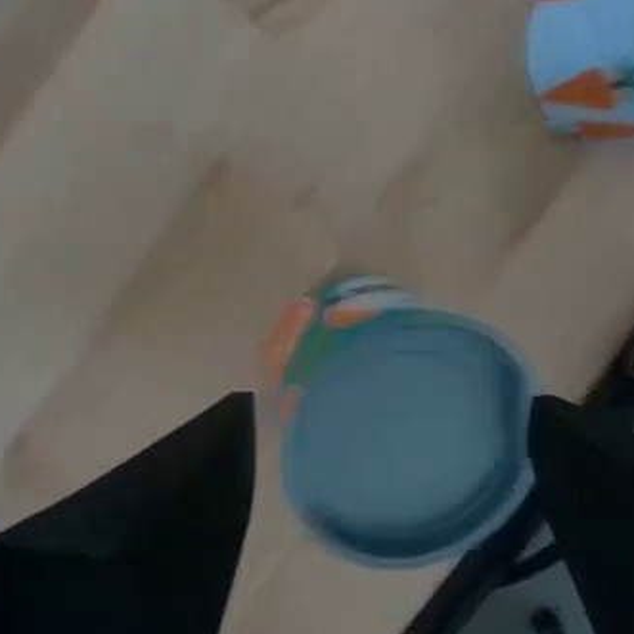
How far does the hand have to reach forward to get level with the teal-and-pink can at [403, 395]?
3.9 cm

